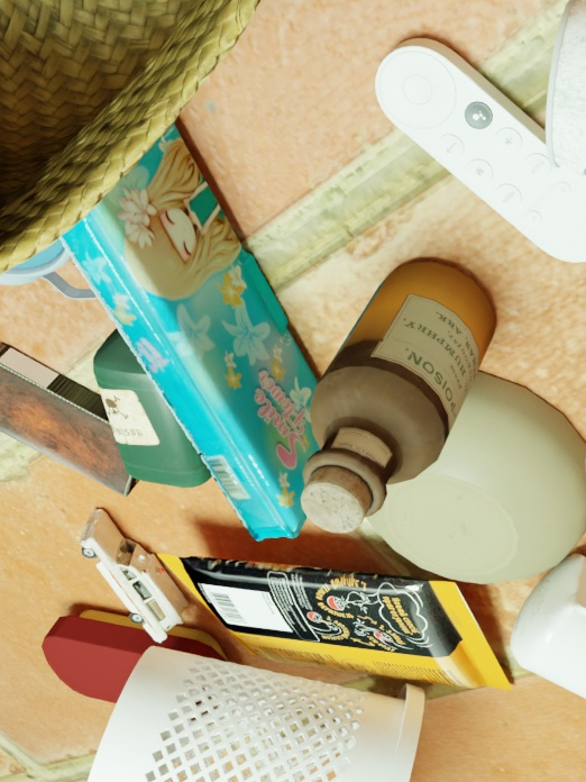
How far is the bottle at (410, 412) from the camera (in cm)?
50.1
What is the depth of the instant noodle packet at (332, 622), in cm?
73.0
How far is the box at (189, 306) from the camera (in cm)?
56.1
